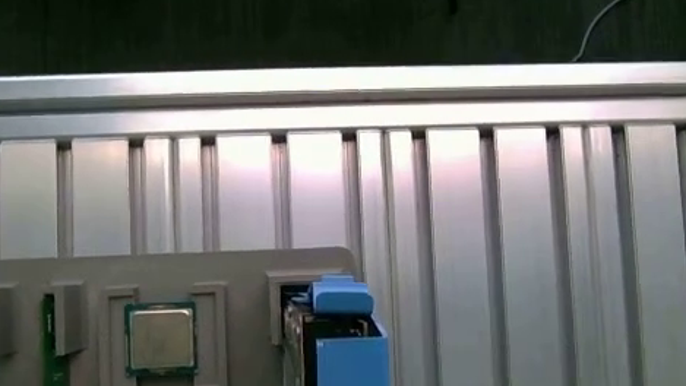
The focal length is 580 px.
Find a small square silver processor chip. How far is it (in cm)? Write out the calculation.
Location: (160, 331)
Edge pixels: (160, 304), (160, 375)
Size in pixels = 375 - 304 = 71 px
Real size ~ 3.5 cm
Depth = focal length * real size / size in pixels = 580 * 3.5 / 71 = 28.6 cm
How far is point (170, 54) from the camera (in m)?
1.132
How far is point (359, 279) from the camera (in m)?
0.316
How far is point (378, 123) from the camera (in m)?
0.322
